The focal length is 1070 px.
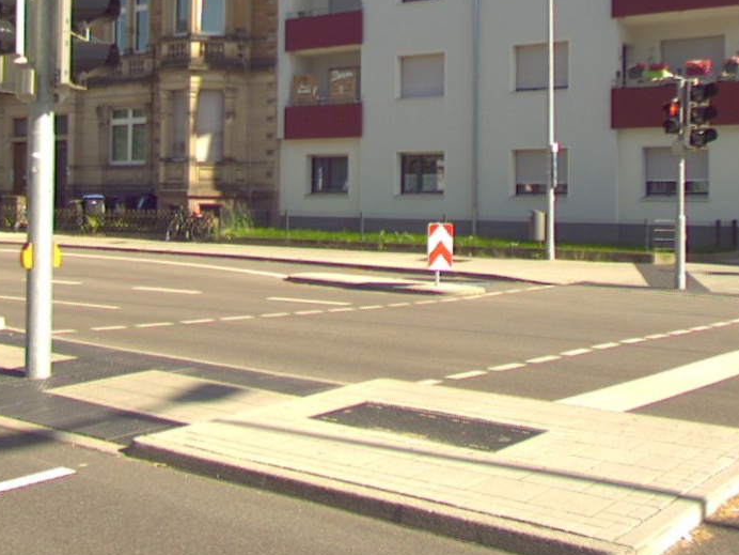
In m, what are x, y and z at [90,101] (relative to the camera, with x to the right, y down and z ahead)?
(-10.46, -6.35, 38.60)

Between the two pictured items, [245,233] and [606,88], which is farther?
[245,233]

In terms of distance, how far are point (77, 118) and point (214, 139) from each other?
26.2ft

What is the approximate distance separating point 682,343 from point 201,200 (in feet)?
77.6

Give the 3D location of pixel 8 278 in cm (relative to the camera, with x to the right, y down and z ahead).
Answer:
(-734, 5, 2107)

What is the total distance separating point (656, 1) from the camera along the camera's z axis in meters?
26.8

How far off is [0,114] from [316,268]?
882 inches

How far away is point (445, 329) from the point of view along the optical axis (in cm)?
1215

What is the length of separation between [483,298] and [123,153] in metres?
24.0

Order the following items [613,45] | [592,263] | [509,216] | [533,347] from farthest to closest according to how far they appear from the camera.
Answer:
[509,216]
[613,45]
[592,263]
[533,347]

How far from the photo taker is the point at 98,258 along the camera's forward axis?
2800 centimetres

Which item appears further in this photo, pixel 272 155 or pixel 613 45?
pixel 272 155

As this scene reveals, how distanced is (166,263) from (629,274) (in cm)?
1102

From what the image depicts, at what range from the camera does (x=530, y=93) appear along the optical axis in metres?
28.8

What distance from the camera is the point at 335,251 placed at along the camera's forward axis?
94.9 ft

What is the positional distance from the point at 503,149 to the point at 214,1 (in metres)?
11.6

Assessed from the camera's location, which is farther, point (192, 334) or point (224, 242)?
point (224, 242)

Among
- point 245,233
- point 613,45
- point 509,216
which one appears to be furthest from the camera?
point 245,233

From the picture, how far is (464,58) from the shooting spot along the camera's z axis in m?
29.8

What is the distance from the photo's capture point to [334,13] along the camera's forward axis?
111 ft

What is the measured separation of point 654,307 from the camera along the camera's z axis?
52.5ft

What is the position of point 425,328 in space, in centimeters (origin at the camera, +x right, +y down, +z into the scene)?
(59, 54, 1215)

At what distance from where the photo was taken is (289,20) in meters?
33.2
